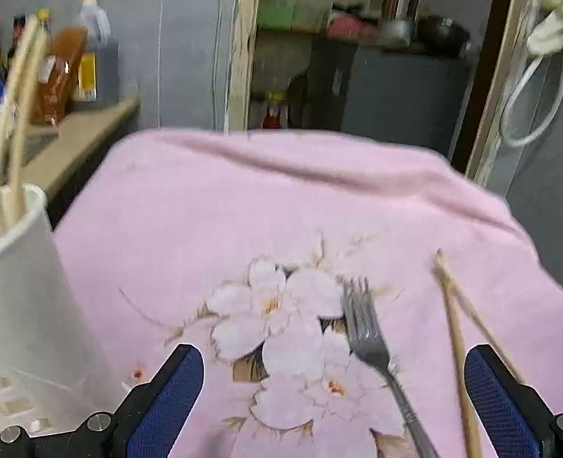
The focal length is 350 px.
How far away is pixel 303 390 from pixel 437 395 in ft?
0.269

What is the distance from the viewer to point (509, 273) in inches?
10.82

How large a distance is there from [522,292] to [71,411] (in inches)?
12.88

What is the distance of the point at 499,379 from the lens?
0.075m

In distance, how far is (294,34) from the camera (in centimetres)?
181.1

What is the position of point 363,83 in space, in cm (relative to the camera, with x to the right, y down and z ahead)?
(26.7, -50.3, 111.2)

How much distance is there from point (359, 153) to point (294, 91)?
4.824ft

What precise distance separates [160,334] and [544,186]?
1.022 m

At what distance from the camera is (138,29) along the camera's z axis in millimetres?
639

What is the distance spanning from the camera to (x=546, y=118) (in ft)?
2.351

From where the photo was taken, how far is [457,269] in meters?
0.283

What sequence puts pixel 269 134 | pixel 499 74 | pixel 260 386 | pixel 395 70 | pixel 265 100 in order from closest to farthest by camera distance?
1. pixel 260 386
2. pixel 269 134
3. pixel 499 74
4. pixel 395 70
5. pixel 265 100

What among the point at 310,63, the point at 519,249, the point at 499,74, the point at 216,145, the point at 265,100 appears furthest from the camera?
the point at 265,100

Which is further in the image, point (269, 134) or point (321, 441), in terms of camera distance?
point (269, 134)

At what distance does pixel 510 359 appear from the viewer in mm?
195

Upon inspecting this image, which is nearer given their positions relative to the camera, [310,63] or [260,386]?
[260,386]

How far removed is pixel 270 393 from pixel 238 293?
0.273 feet

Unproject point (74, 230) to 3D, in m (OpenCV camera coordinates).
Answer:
(-0.198, -0.002, 0.293)

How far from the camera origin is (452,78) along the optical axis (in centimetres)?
114.9

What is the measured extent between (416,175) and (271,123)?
1484 millimetres

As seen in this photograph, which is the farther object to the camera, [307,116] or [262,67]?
[262,67]

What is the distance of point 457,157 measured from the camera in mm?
1030

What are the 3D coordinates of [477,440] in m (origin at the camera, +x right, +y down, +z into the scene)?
(0.108, 0.120, 0.150)
